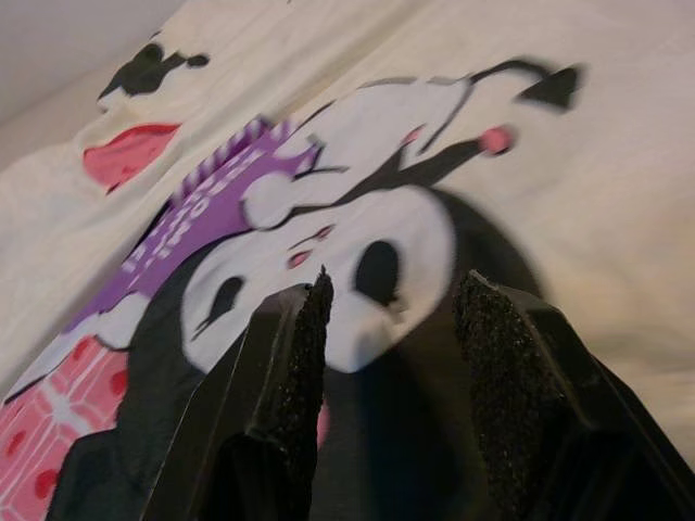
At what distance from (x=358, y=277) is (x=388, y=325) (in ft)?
0.07

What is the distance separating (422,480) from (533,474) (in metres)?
0.04

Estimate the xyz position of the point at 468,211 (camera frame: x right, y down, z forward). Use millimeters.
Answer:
(39, -15, 143)

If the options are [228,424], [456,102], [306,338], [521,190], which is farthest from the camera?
[456,102]

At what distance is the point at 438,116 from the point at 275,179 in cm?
7.4

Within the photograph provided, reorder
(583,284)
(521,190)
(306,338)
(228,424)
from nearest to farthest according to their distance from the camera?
1. (228,424)
2. (306,338)
3. (583,284)
4. (521,190)

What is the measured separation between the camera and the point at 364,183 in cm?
16.9

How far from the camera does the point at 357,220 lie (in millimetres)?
158

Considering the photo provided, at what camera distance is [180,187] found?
0.23 metres

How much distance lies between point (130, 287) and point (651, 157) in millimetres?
198

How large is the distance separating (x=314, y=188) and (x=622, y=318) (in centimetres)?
11.7

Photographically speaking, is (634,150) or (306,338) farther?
(634,150)

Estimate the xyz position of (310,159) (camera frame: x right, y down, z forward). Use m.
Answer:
(-0.017, -0.043, 0.195)

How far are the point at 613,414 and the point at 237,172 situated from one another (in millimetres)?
187

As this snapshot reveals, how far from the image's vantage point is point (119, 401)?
15.9 centimetres

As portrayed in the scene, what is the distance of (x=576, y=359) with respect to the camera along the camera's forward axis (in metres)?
0.07

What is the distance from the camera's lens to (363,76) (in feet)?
0.75

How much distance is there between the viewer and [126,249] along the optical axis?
0.22 meters

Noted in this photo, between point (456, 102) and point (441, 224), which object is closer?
point (441, 224)

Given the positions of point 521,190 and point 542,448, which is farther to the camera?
point 521,190

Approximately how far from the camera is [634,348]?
107 mm

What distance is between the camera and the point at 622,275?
0.379 feet

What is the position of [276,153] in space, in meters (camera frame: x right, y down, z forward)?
(-0.034, -0.049, 0.209)
